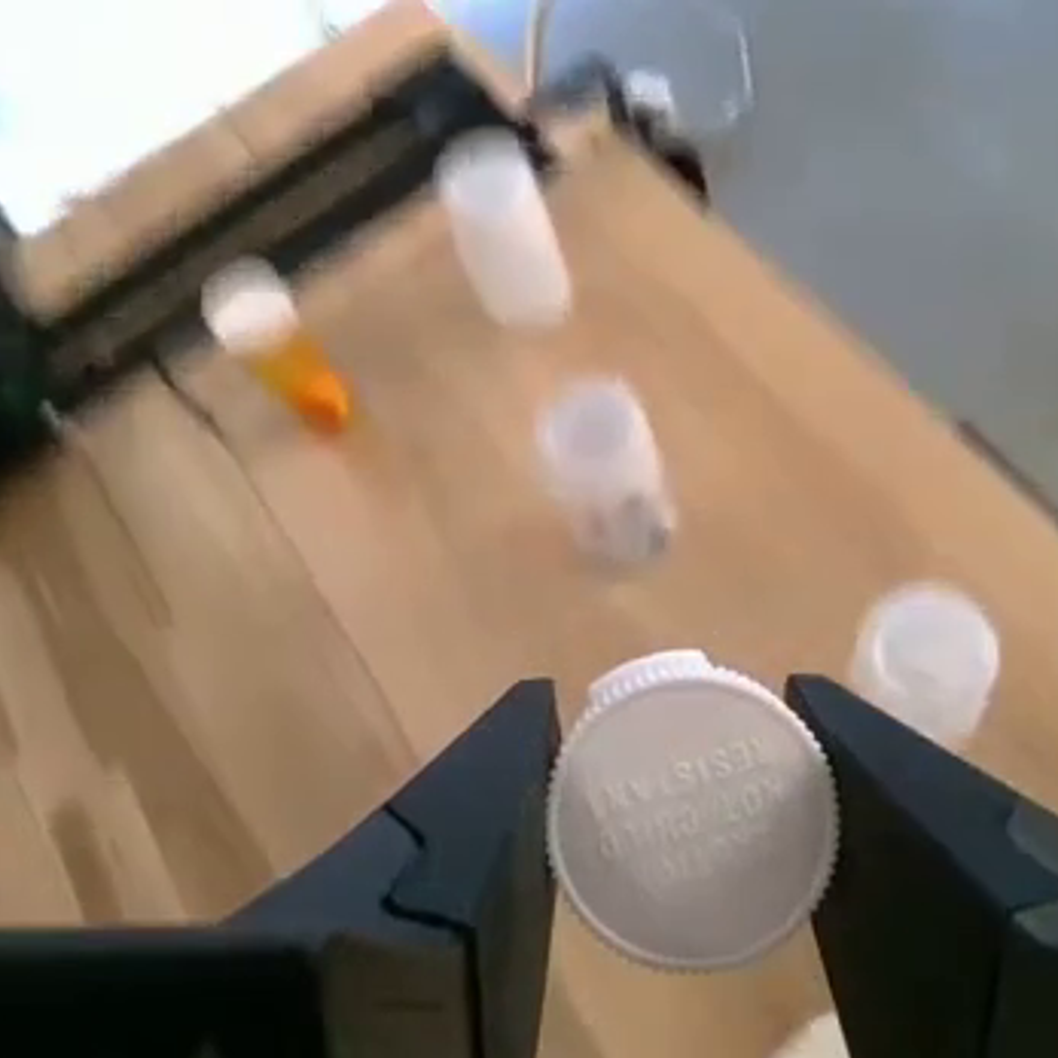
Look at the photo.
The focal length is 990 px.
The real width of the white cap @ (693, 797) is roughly 1.0 inches.
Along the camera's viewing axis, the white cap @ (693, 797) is 3.4 inches out.
